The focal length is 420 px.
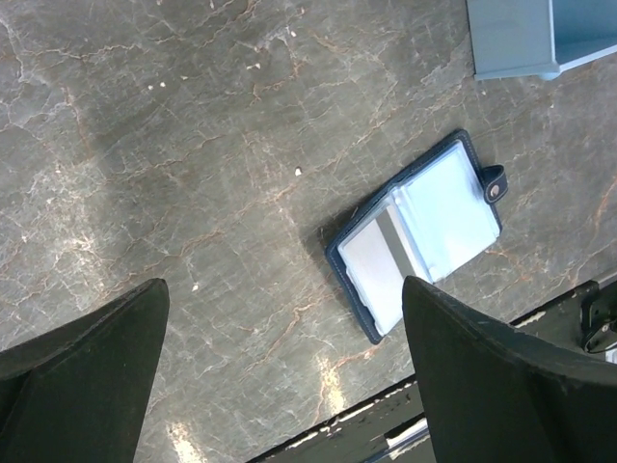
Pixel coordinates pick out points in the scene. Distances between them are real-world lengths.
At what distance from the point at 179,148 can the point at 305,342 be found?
0.577 ft

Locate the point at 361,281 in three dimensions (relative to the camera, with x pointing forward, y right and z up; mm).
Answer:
(313, 39, -37)

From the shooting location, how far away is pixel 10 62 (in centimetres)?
21.3

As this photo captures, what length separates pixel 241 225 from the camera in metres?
0.29

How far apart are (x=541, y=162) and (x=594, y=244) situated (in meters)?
0.13

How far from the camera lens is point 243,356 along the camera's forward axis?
31.1 cm

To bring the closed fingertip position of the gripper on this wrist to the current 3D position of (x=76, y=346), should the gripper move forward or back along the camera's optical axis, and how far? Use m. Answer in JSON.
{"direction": "back", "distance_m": 0.066}

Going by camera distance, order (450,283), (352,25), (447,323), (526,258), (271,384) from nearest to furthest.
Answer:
(447,323)
(352,25)
(271,384)
(450,283)
(526,258)

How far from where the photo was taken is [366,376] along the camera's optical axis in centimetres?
36.4

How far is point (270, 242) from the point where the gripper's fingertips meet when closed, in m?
0.15

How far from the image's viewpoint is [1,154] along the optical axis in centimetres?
22.1

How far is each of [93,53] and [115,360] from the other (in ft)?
0.65

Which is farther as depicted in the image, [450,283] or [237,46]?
[450,283]

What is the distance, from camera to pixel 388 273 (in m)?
0.33

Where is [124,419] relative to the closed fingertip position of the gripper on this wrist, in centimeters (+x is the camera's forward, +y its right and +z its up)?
(-4.4, -3.9, -3.0)

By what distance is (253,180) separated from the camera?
0.28 meters

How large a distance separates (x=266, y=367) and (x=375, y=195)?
0.16m

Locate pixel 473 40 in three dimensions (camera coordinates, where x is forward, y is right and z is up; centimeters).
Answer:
(31.7, 12.4, 14.4)

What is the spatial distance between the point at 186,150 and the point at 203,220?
0.153 feet

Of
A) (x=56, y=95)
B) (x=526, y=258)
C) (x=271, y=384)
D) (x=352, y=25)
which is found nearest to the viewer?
(x=56, y=95)

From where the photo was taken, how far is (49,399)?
72mm

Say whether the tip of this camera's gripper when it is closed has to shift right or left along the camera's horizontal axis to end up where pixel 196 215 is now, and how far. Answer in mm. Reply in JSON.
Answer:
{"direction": "left", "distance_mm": 65}

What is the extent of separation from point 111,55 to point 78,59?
0.057 feet

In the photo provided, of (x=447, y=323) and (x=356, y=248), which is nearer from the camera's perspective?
(x=447, y=323)

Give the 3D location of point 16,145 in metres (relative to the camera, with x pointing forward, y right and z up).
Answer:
(0.223, -0.163, 0.048)

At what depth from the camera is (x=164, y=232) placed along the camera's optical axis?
0.874 feet
